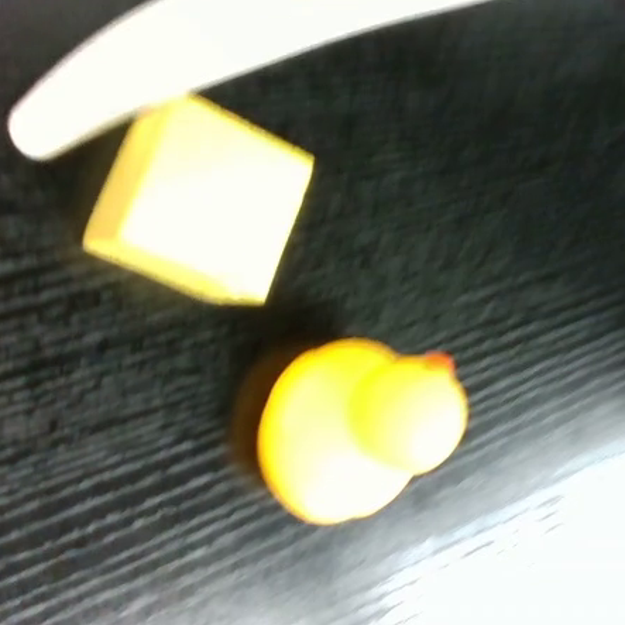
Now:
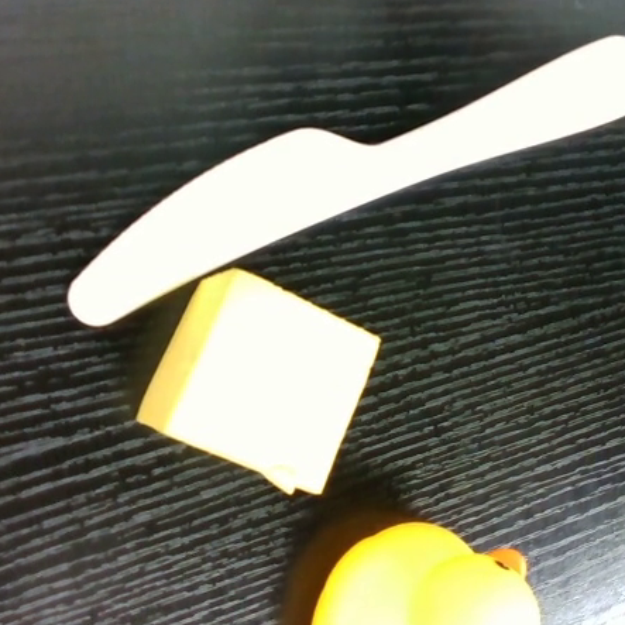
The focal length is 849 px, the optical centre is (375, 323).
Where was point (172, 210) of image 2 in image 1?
[103, 46]
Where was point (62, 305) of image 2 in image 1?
[3, 138]
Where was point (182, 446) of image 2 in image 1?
[127, 273]
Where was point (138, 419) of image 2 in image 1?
[85, 241]
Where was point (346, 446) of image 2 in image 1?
[282, 275]
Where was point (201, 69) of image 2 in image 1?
out of view
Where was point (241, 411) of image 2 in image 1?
[184, 216]
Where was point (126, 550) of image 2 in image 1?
[80, 367]
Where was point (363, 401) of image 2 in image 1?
[295, 235]
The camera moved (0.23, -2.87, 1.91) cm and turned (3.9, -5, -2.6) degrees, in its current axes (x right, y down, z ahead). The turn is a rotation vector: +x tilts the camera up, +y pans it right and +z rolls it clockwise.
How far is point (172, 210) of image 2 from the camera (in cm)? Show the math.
In image 1: (103, 46)
Lens distortion: small
Corrected for the turn = (103, 46) rotated by (-3.9, 5, 2.6) degrees = (198, 104)
Shift in y = 104 − 210 = -106 px
Pixels from centre = 104 − 323 = -219 px
Depth = (focal length × move down − pixels from centre × move ahead) / shift = (849 × (-2.87) − (-219) × 1.91) / (-106) = (-2436.63 − (-418.29)) / (-106) = -2018.34 / (-106) = 19.0 cm
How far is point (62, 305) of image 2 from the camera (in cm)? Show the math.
In image 1: (3, 138)
Lens distortion: small
Corrected for the turn = (3, 138) rotated by (-3.9, 5, 2.6) degrees = (99, 189)
Shift in y = 189 − 305 = -116 px
Pixels from centre = 189 − 323 = -134 px
Depth = (focal length × move down − pixels from centre × move ahead) / shift = (849 × (-2.87) − (-134) × 1.91) / (-116) = (-2436.63 − (-255.94)) / (-116) = -2180.69 / (-116) = 18.8 cm
